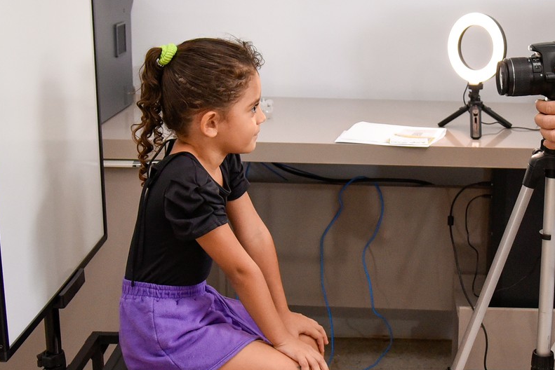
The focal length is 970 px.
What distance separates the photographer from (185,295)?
187 cm

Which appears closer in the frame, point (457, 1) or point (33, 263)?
point (33, 263)

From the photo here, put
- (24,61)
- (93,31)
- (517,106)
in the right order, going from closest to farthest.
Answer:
(24,61) < (93,31) < (517,106)

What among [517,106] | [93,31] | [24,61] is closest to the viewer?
[24,61]

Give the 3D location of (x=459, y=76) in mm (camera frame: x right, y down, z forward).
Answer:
(505, -304, 2653)

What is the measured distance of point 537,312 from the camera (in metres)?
2.34

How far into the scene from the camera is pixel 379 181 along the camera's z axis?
2872 mm

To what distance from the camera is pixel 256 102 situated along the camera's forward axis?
1.86 metres

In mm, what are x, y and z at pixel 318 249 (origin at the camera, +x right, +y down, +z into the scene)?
(126, 196, 2922)

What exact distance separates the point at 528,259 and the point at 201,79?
108 centimetres

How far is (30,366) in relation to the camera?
2.49 m

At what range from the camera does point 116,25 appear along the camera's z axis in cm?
265

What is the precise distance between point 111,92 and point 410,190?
0.89 m

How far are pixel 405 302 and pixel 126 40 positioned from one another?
1116 millimetres

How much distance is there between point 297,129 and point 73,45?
24.0 inches

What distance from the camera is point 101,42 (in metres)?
2.52

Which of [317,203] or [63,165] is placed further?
[317,203]

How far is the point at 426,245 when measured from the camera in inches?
113

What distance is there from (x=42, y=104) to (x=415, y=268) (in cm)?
140

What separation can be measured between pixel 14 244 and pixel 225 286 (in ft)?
2.90

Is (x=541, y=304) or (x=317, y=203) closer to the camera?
(x=541, y=304)

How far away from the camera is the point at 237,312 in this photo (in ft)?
6.54

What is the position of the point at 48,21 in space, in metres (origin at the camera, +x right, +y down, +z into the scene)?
(-0.42, -0.30, 1.86)
